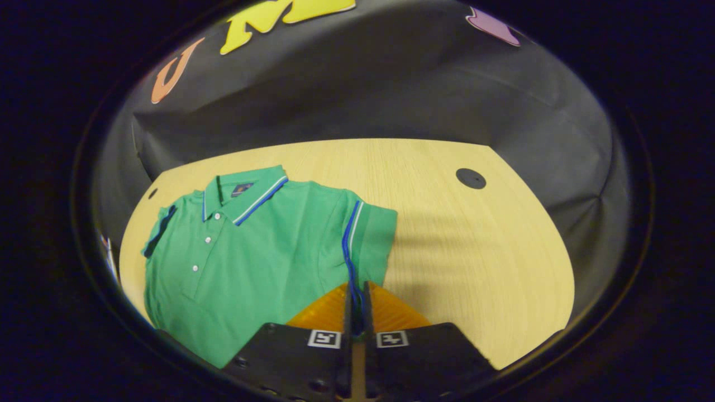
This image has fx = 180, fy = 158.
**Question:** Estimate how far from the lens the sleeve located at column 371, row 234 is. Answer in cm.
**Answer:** About 18.0cm from the camera.

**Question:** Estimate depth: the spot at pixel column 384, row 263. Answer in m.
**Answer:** I'd say 0.156m.

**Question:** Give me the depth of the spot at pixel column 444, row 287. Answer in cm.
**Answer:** The depth is 13.5cm.

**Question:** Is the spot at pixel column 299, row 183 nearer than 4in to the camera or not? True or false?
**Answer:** false

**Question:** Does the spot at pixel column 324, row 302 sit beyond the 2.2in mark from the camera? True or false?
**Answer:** true

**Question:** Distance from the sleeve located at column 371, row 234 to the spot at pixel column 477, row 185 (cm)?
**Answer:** Estimated: 18.8cm.

